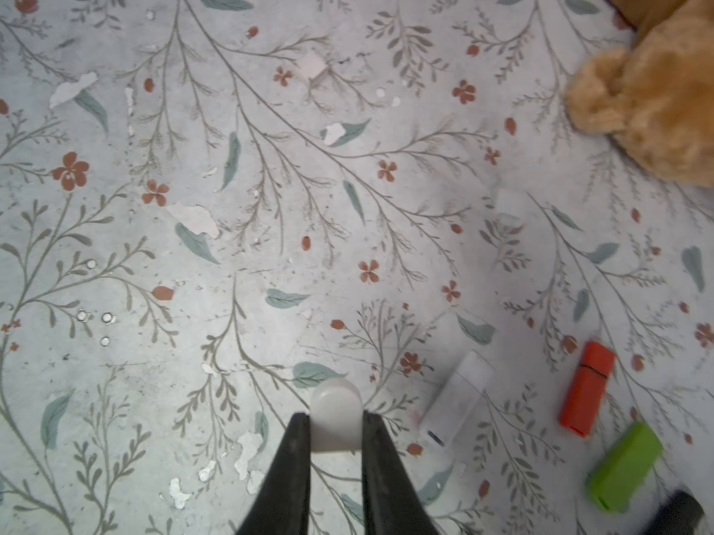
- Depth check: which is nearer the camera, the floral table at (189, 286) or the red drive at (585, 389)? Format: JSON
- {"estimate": "floral table"}
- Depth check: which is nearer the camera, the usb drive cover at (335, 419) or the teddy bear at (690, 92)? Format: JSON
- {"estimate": "usb drive cover"}
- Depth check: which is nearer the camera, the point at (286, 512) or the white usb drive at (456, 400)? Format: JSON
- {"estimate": "point at (286, 512)"}
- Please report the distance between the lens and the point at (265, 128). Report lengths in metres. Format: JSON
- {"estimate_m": 0.181}
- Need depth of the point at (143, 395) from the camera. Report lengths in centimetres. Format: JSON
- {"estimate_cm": 15.5}
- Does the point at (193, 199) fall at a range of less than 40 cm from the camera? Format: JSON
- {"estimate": true}
